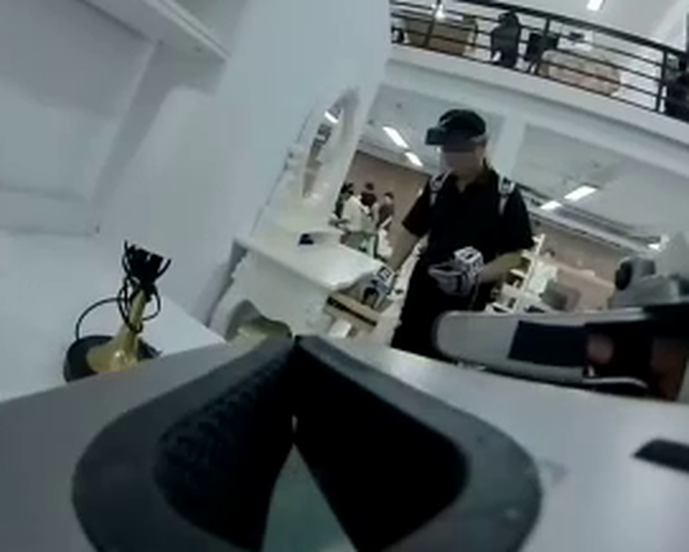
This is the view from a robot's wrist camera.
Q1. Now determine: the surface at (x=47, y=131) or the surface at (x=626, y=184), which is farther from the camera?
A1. The surface at (x=626, y=184)

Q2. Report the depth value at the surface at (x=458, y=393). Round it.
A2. About 8 cm

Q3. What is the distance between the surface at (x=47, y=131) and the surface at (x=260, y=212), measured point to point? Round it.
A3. About 105 cm

